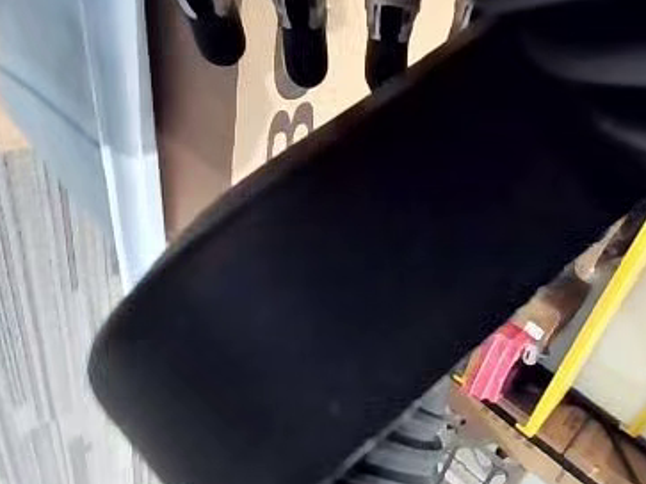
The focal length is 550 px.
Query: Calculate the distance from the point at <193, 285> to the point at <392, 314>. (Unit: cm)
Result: 3.7 centimeters.
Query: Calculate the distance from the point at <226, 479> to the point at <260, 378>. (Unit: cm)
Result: 1.8 centimeters.
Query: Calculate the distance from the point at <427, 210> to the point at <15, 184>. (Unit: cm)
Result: 88.9 centimeters.
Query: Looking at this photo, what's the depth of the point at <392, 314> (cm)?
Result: 9.7 centimeters.
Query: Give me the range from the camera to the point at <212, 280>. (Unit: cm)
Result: 10.3 centimeters.
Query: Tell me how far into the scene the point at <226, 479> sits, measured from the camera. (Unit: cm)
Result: 9.9 centimeters.
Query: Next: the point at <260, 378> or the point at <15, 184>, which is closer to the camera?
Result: The point at <260, 378>.
